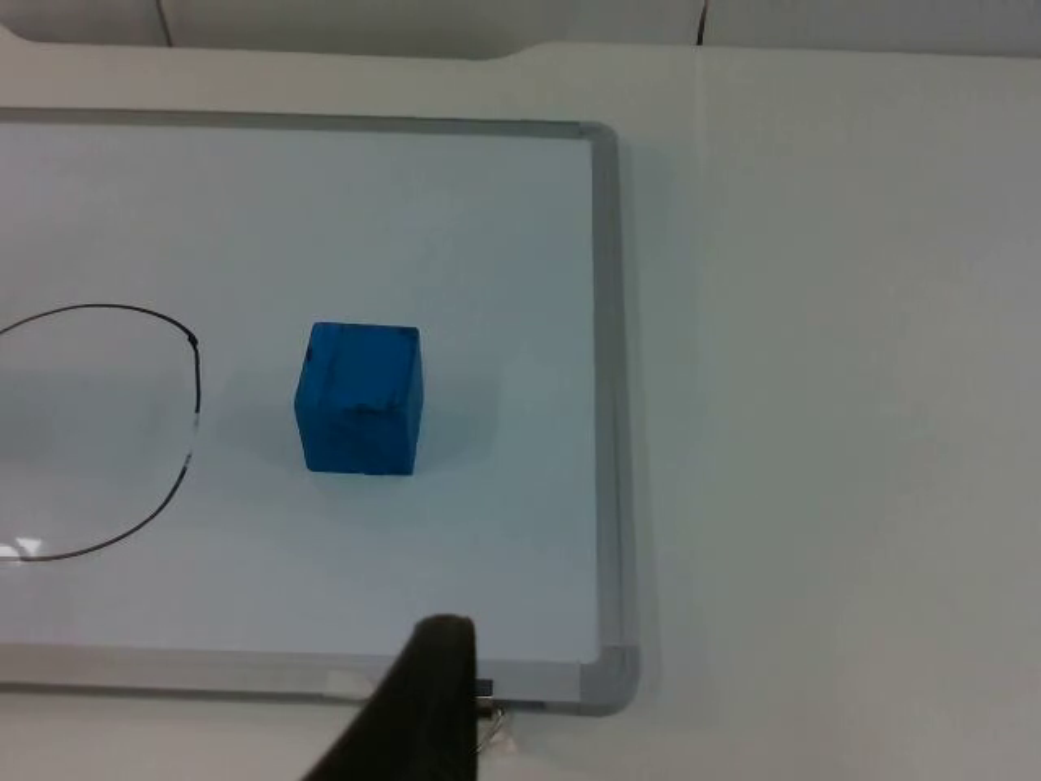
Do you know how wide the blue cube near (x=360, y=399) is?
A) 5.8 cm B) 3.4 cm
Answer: A
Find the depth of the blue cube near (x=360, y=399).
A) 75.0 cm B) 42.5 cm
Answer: B
